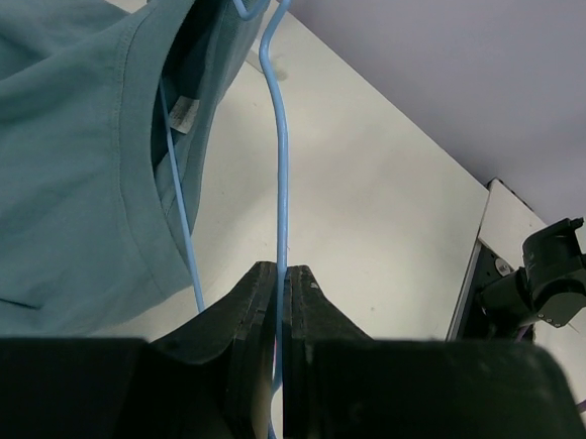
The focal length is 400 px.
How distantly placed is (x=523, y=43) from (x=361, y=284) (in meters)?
0.45

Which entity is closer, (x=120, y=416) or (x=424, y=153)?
(x=120, y=416)

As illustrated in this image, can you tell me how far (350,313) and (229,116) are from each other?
262 millimetres

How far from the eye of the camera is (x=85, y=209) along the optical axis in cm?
25.5

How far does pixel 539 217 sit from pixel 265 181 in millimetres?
551

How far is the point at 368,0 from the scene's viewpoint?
2.140 feet

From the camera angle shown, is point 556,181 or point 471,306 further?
point 556,181

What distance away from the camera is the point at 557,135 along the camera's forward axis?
624 mm

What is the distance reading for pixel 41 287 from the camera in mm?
242

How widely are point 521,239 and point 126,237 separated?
610 mm

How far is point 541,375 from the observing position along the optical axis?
3.1 centimetres

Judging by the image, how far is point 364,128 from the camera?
0.59 metres

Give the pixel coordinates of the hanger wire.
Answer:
(283,152)

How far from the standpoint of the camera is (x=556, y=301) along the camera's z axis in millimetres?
397

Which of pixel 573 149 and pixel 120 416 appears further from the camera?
pixel 573 149

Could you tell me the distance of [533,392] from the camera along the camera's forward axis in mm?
30

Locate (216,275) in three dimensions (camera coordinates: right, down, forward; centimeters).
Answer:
(-6.7, 4.9, 34.9)

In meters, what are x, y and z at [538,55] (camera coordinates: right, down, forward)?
(0.362, -0.244, 0.580)
